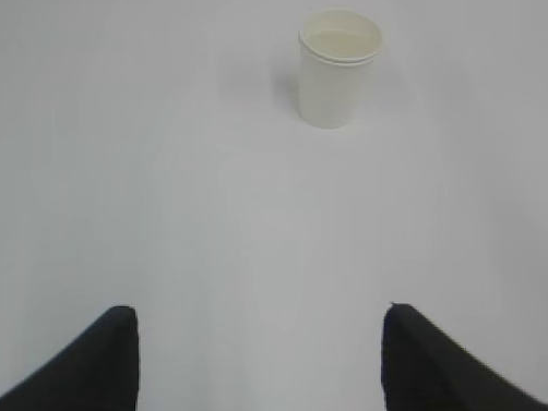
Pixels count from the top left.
Compare the depth of the point at 149,0 and the point at 73,103; which is closer to the camera?
=> The point at 73,103.
Let me know the depth of the point at 142,334.
=> 374 mm.
700 mm: is the point at 539,244 farther than that from the camera?
=> No.
Could you tell me how far apart the point at 79,251 and the point at 358,77 really are?
=> 272 mm.
depth from camera for the point at 79,251
=> 410 mm.
